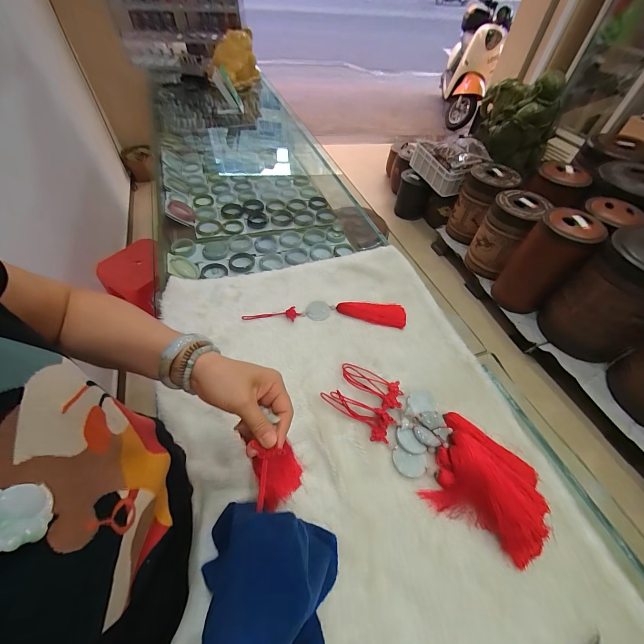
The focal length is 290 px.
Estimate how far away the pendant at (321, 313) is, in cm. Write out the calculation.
Endpoints: (243, 316), (405, 325)
Physical span ~ 33.1 cm
Apparent span = sqrt((405 - 243)**2 + (325 - 316)**2) = 162 px
Distance = focal length * physical span / apparent span = 290 * 33.1 / 162 = 59.3 cm
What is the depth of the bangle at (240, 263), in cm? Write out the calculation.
Endpoints: (228, 262), (255, 262)
Physical span ~ 7.5 cm
Apparent span = 255 - 228 = 27 px
Distance = focal length * physical span / apparent span = 290 * 7.5 / 27 = 80.6 cm
